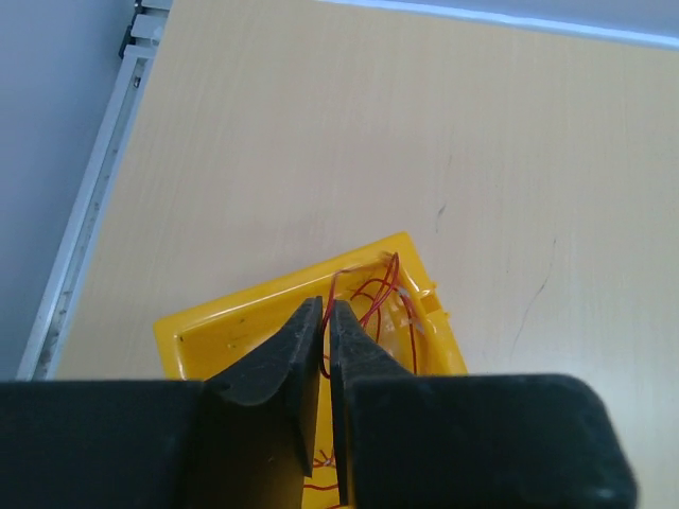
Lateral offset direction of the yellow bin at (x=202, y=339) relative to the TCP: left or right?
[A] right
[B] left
[B] left

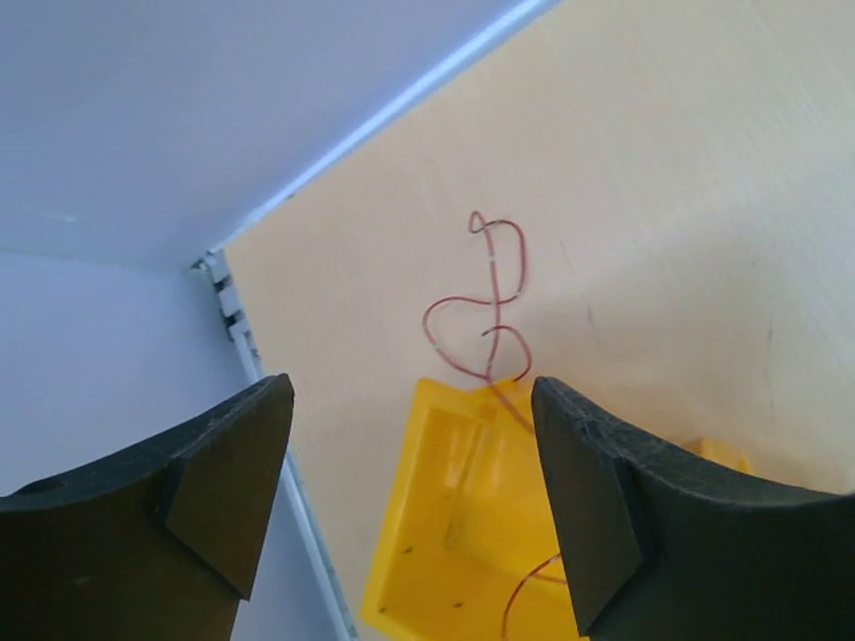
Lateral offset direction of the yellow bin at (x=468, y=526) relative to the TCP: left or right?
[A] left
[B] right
[B] right

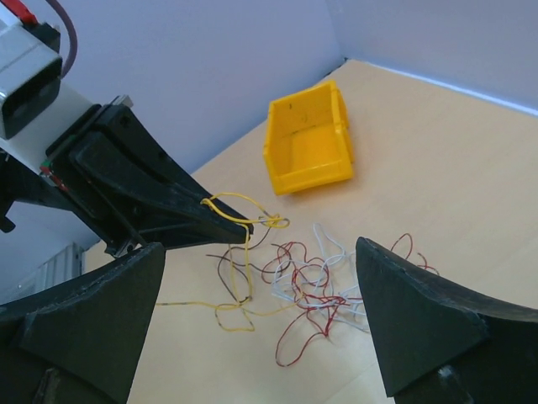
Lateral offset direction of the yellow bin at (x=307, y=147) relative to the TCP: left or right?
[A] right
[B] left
[A] right

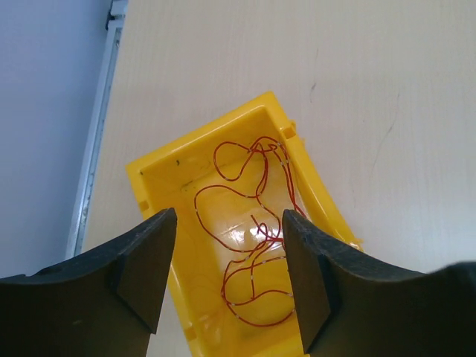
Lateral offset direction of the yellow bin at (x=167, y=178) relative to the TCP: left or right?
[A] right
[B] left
[B] left

